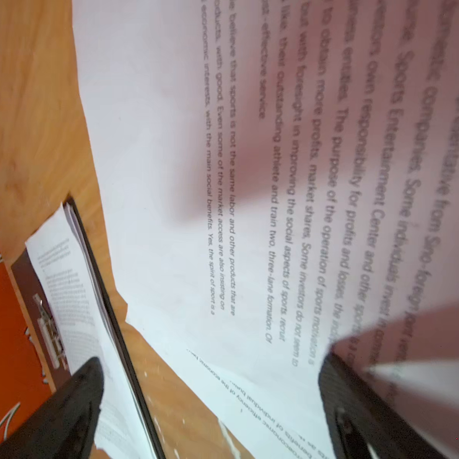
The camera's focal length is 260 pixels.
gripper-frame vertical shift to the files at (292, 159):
up 66 millimetres
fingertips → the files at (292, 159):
76 millimetres
